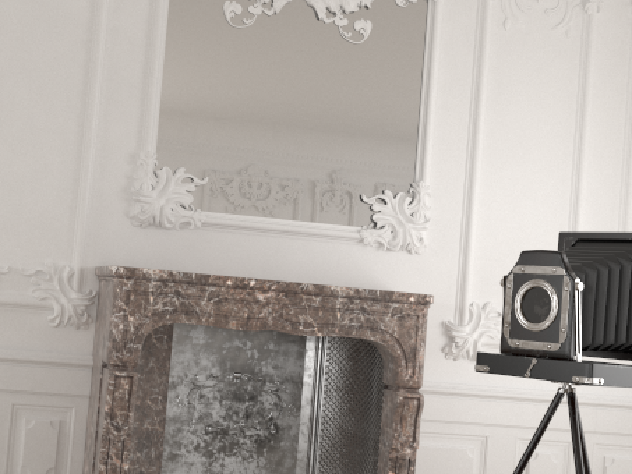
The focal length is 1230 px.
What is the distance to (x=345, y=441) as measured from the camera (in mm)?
6120

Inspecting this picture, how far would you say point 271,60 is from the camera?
6.13m

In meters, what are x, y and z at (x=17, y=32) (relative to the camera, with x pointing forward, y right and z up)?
(5.74, -1.41, 0.97)

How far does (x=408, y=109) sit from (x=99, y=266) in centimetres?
179

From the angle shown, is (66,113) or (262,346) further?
(262,346)

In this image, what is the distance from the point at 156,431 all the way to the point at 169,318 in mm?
785

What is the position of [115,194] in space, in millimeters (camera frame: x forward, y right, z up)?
(5859, -962, 205)

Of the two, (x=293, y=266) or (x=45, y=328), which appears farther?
(x=293, y=266)

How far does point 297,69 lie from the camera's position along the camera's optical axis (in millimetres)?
6177

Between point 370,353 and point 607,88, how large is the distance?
1944 millimetres

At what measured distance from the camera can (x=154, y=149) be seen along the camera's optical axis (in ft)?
19.4

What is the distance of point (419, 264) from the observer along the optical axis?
20.8ft

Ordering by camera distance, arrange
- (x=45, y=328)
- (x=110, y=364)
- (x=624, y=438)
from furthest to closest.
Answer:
(x=624, y=438) > (x=45, y=328) > (x=110, y=364)

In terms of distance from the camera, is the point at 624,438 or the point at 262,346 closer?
the point at 262,346

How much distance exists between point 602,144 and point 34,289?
3062 millimetres

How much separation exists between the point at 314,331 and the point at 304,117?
115 cm

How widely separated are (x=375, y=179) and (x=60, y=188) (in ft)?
5.23

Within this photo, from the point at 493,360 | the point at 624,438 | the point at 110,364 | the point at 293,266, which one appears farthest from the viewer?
the point at 624,438

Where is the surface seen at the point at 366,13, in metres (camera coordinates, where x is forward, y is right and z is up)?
(6.30, 0.25, 1.13)

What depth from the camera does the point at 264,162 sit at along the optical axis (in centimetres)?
610

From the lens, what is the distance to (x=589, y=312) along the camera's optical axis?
4661 millimetres

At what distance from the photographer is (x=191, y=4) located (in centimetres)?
602

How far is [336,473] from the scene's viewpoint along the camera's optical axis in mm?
6128
